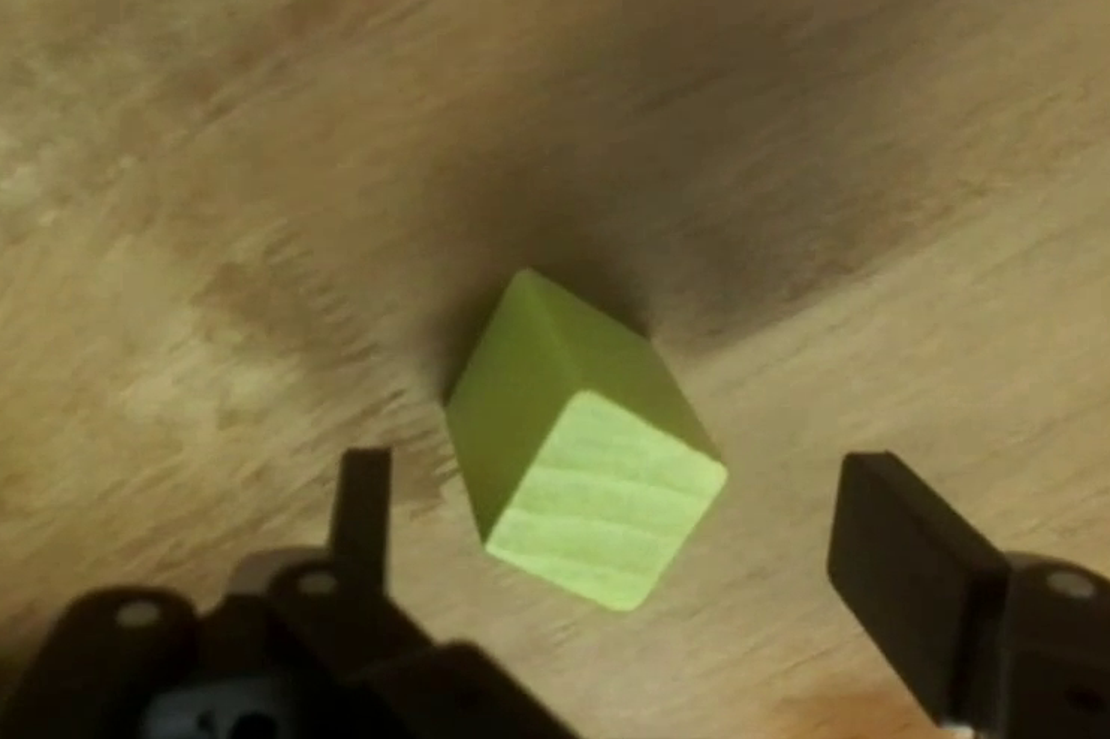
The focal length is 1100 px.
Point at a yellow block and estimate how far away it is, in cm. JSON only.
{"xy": [606, 501], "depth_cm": 14.8}
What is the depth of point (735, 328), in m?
0.18
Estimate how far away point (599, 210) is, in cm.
16.5
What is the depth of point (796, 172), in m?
0.17
